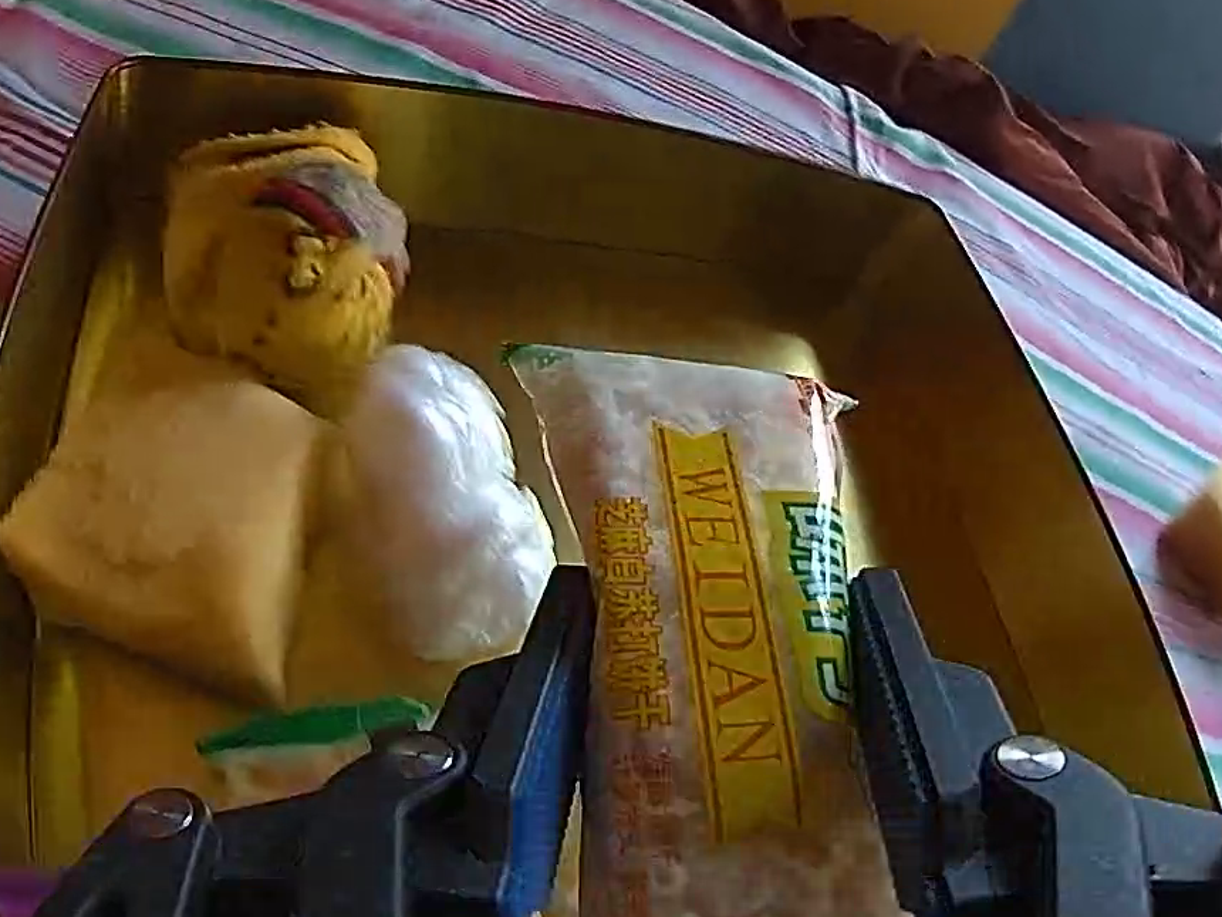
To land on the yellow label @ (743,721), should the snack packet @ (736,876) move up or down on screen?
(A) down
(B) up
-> B
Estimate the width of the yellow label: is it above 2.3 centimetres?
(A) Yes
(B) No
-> B
